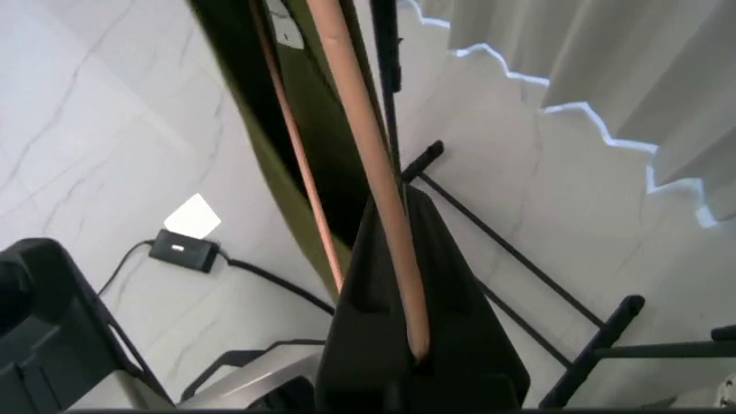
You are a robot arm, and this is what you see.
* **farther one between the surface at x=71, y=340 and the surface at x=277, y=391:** the surface at x=277, y=391
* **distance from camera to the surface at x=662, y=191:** 1124 mm
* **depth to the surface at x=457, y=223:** 1164 mm
